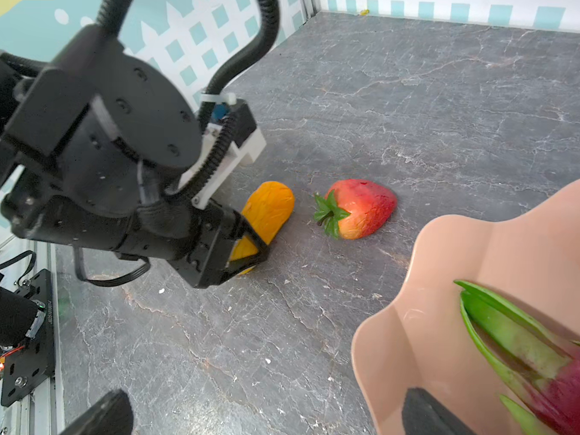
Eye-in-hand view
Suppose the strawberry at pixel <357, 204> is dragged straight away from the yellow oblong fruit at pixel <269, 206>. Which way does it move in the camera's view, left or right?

Right

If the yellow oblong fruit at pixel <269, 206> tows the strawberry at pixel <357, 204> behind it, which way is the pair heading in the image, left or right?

Left

